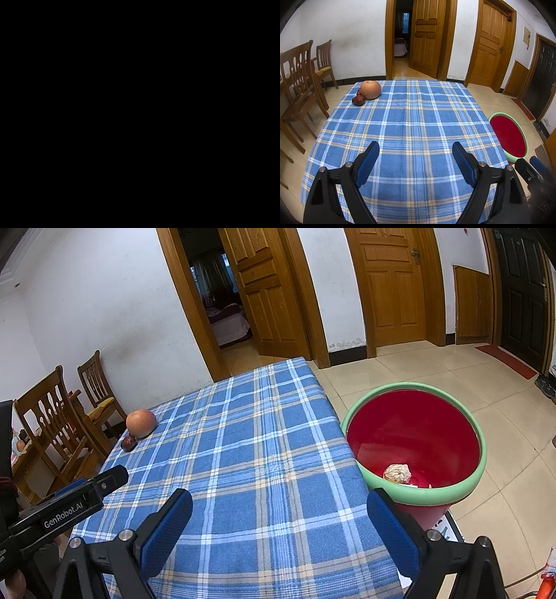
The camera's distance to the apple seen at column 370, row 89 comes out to 323 millimetres.
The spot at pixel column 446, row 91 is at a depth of 424 millimetres.
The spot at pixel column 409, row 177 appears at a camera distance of 177 millimetres.
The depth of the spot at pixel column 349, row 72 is 1440 millimetres.
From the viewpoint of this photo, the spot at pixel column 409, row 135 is 254 millimetres away.
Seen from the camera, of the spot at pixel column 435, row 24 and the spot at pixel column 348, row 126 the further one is the spot at pixel column 435, row 24.
